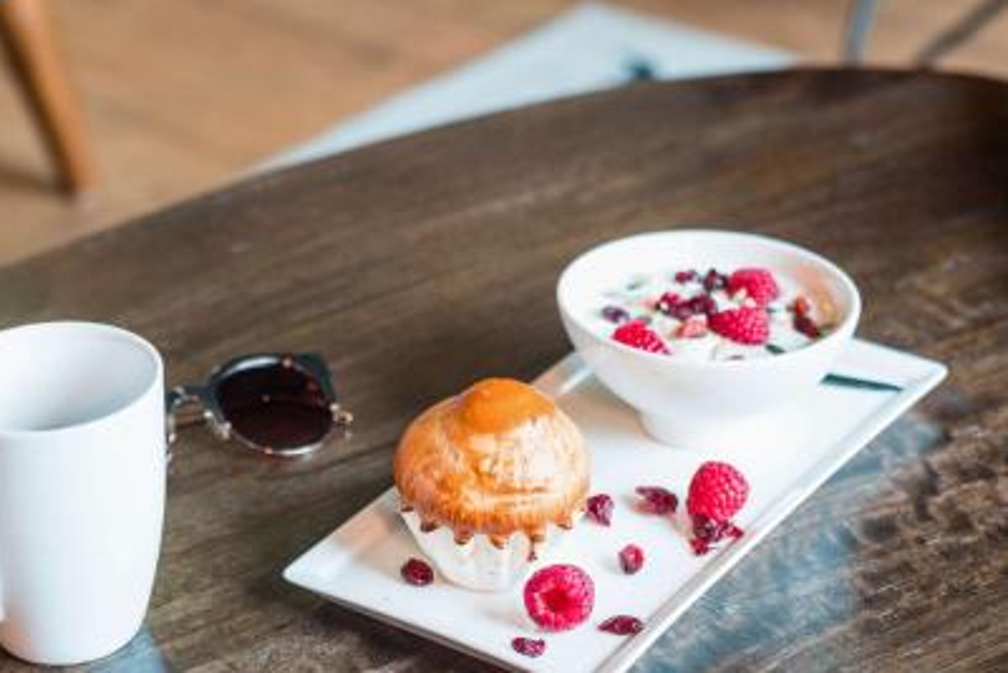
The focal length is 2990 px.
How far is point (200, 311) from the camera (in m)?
1.365
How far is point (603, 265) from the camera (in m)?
1.289
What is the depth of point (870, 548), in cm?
117.6
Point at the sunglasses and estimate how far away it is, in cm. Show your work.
Pixel: (265, 404)
Endpoints: (167, 402), (351, 417)
Apparent size = √((351 − 167)² + (417 − 402)²) = 185 px
Physical size ≈ 7.9 cm
Distance from the camera = focal length × physical size / apparent size = 2990 × 7.9 / 185 = 127.7 cm
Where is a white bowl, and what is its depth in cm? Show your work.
Pixel: (704, 381)
Endpoints: (563, 318), (840, 351)
Apparent size = √((840 − 563)² + (351 − 318)²) = 279 px
Physical size ≈ 11.4 cm
Distance from the camera = focal length × physical size / apparent size = 2990 × 11.4 / 279 = 122.2 cm
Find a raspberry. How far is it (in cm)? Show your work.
Pixel: (558, 596)
Endpoints: (525, 603), (593, 591)
Apparent size = √((593 − 525)² + (603 − 591)²) = 69 px
Physical size ≈ 2.6 cm
Distance from the camera = focal length × physical size / apparent size = 2990 × 2.6 / 69 = 112.7 cm
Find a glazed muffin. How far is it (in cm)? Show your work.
Pixel: (490, 480)
Endpoints: (447, 578), (532, 389)
Apparent size = √((532 − 447)² + (578 − 389)²) = 207 px
Physical size ≈ 8.0 cm
Distance from the camera = focal length × physical size / apparent size = 2990 × 8.0 / 207 = 115.6 cm
